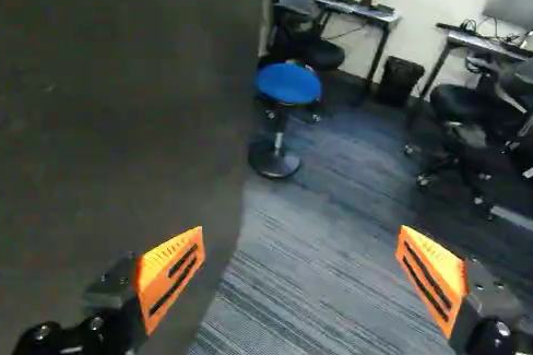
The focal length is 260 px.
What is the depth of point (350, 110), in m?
2.382
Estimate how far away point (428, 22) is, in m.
2.327
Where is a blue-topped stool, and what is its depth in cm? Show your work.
Position in the image: (288, 84)
Edges: (279, 177), (290, 63)
Size in the image = √((290 - 279)² + (177 - 63)²) = 115 px
True size ≈ 59.9 cm
Distance from the camera = focal length · true size / size in the image = 260 · 59.9 / 115 = 135.4 cm
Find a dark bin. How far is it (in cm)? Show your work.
Position in the image: (402, 73)
Edges: (383, 78), (413, 87)
Size in the image = √((413 - 383)² + (87 - 78)²) = 31 px
True size ≈ 30.5 cm
Distance from the camera = focal length · true size / size in the image = 260 · 30.5 / 31 = 255.8 cm
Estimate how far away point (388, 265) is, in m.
1.231
